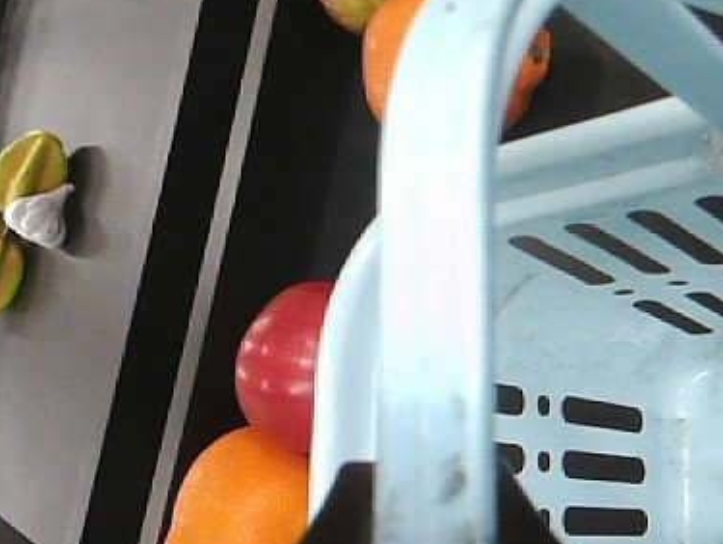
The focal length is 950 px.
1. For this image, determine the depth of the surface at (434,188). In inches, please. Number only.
3.6
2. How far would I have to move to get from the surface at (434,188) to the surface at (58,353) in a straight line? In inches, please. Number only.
35.2
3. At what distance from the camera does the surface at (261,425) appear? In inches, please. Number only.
20.0
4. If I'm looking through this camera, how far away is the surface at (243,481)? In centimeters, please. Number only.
51.9
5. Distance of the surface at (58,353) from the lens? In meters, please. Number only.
0.932
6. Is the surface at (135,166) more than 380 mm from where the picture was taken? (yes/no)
yes
